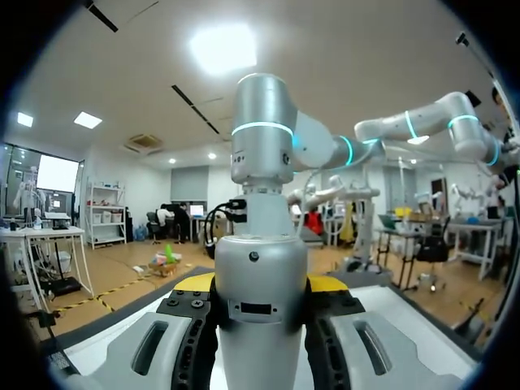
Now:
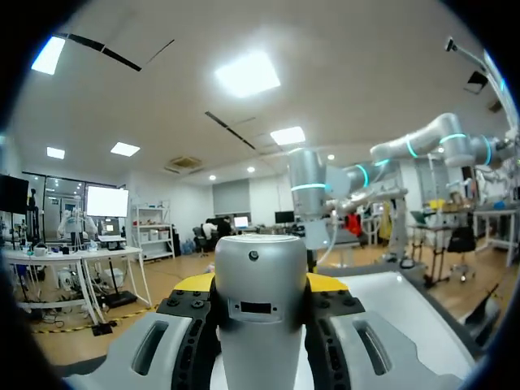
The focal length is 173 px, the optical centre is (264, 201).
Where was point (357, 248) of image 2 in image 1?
[316, 248]
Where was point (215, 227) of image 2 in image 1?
[170, 213]
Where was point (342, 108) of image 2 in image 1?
[318, 101]
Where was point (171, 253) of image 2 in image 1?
[123, 238]
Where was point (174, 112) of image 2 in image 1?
[140, 82]
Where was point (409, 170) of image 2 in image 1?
[375, 175]
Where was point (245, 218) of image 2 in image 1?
[201, 206]
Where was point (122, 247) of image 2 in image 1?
[66, 226]
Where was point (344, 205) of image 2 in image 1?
[309, 200]
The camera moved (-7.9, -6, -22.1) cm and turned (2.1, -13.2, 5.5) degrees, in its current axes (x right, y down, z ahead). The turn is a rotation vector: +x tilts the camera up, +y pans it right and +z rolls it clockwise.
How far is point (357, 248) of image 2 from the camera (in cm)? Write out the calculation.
In image 1: (316, 248)
Lens distortion: too large to triangulate
Estimated depth: about 379.4 cm
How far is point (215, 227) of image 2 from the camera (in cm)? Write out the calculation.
In image 1: (170, 213)
Lens distortion: too large to triangulate
Estimated depth: about 533.0 cm
